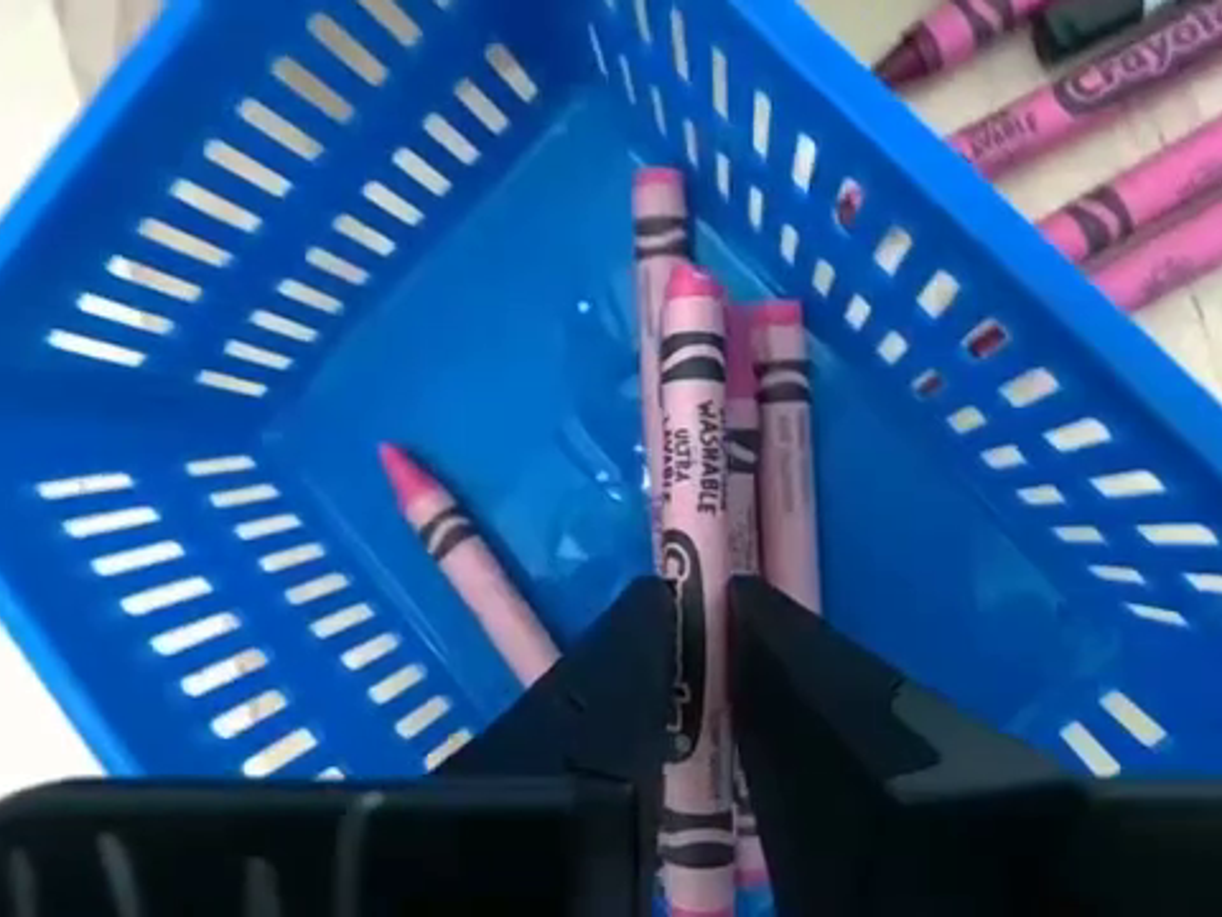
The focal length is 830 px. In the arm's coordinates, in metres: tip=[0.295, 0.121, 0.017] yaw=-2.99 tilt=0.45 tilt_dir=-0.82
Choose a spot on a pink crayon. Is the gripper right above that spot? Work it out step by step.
Pink crayon: at (691, 436)
Spot straight below the gripper: (737, 581)
Offset right in the image ≈ -0.002 m
Offset up in the image ≈ 0.023 m
Image right, in the arm's axes = (cos(yaw), sin(yaw)) = (cos(-2.99), sin(-2.99)) = (-0.989, -0.151)
Image up, in the arm's axes = (-sin(yaw), cos(yaw)) = (0.151, -0.989)
Move = offset right × image right + offset up × image up = -0.002 × (-0.989, -0.151) + 0.023 × (0.151, -0.989) = (0.005, -0.022) m
Target = tip + move = (0.295, 0.121) + (0.005, -0.022) = (0.300, 0.099) m
Distance to move = √(0.005² + (-0.022)²) = 0.023 m
Lined up (within 0.02 m)? 0.023 ≥ 0.02, so no
